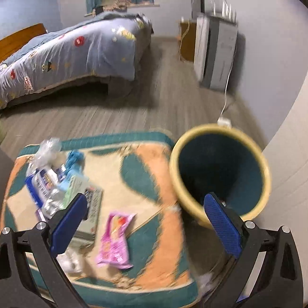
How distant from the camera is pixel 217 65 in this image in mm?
861

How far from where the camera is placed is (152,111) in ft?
2.710

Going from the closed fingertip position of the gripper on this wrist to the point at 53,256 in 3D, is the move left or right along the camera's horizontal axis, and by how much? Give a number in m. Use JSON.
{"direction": "left", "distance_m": 0.039}

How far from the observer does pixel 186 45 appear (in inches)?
49.09

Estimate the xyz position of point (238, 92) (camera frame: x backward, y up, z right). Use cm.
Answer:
(-87.7, 45.3, 63.5)

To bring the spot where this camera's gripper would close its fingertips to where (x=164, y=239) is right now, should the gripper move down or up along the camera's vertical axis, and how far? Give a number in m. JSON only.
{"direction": "down", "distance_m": 0.118}

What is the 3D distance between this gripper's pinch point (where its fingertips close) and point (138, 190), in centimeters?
17.0

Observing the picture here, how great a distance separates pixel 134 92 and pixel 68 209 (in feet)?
3.288

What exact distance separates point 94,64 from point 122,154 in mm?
671

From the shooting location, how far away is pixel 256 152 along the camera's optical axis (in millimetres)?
317

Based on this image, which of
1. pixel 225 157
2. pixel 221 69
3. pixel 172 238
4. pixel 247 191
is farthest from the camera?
pixel 221 69

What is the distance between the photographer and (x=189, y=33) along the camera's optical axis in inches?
43.90

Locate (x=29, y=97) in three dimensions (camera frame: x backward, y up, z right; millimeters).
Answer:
(-901, 531, -1142)

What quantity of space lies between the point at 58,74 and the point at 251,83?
1.287 metres

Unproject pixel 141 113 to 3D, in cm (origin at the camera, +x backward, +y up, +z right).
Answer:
(-81.4, 23.3, -7.1)

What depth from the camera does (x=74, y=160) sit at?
306 mm

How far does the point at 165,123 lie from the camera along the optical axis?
2.501ft

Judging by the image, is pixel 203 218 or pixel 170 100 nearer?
pixel 203 218

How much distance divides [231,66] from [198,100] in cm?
41.7

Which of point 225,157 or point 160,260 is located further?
point 225,157

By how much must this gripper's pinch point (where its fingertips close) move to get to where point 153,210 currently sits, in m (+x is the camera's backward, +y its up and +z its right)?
(-0.137, -0.070, 0.006)

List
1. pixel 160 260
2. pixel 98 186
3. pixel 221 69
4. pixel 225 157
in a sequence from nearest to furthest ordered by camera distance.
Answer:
pixel 160 260 → pixel 98 186 → pixel 225 157 → pixel 221 69

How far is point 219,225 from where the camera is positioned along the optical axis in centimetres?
8.0

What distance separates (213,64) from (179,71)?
0.421m

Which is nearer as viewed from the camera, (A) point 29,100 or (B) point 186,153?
(B) point 186,153

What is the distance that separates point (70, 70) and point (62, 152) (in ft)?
2.345

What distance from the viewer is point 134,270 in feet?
0.637
